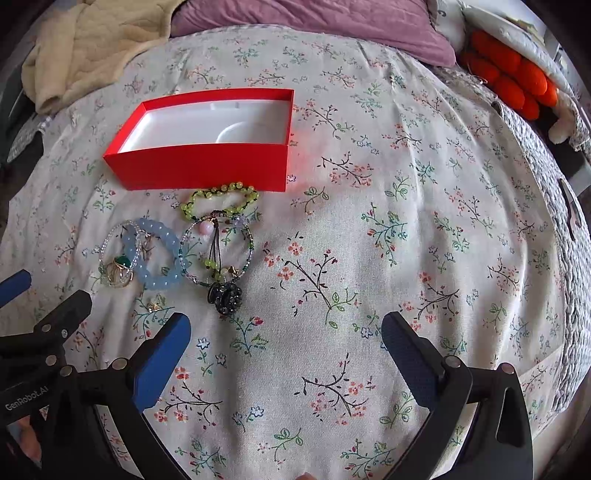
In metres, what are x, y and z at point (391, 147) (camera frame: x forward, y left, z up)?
(0.229, -0.121, 0.120)

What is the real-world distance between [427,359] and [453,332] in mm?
122

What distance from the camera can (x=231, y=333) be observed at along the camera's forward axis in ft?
0.503

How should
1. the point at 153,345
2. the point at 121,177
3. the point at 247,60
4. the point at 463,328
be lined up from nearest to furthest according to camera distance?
the point at 153,345
the point at 463,328
the point at 121,177
the point at 247,60

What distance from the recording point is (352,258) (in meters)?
0.176

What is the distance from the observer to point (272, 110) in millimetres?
194

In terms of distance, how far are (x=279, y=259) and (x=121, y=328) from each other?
149mm

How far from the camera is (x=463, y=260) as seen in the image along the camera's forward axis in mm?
170

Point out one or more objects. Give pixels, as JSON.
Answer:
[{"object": "orange cushion", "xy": [509, 81]}, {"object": "purple pillow", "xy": [314, 26]}, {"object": "beige blanket", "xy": [88, 48]}]

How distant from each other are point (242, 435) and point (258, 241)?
151 millimetres

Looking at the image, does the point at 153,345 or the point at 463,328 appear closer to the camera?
the point at 153,345

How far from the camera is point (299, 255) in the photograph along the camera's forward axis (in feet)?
0.573

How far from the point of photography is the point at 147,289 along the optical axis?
16.3 cm

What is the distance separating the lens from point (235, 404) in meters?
0.129

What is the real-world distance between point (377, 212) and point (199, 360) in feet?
0.631

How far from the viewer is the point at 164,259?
0.567 feet

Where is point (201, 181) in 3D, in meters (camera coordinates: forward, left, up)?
(0.192, 0.081, 0.062)

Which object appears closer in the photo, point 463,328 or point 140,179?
point 463,328
